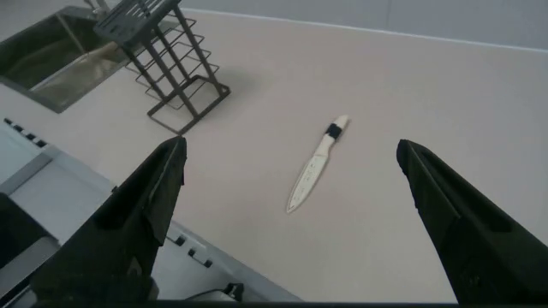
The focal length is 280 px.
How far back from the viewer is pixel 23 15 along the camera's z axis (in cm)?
123.2

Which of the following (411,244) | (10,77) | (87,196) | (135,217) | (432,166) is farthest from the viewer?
(87,196)

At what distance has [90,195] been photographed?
1530 mm

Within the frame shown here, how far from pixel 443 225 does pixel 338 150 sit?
384mm

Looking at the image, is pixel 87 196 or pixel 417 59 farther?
pixel 87 196

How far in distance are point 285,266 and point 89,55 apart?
134.5cm

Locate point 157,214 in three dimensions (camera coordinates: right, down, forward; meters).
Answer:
(-0.038, 0.020, 0.091)

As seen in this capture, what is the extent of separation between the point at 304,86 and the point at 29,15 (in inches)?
54.33

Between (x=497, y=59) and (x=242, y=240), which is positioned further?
(x=497, y=59)

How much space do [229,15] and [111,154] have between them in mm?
532

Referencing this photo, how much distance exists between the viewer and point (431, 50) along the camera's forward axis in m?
0.586

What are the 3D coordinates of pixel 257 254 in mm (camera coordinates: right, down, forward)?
(-23, 139, 385)

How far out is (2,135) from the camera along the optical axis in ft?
4.888

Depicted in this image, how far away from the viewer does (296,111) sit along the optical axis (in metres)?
0.544

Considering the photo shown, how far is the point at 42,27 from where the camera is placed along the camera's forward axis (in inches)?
43.88

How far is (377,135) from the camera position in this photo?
18.76 inches

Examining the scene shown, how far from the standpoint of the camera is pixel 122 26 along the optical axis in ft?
1.355

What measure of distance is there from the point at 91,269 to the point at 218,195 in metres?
0.393

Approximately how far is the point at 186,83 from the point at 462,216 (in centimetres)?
65.0

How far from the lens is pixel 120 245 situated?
0.071 m

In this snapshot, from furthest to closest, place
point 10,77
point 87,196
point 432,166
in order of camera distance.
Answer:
point 87,196
point 10,77
point 432,166

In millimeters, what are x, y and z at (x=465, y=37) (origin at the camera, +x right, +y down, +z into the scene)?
(389, -238, 567)
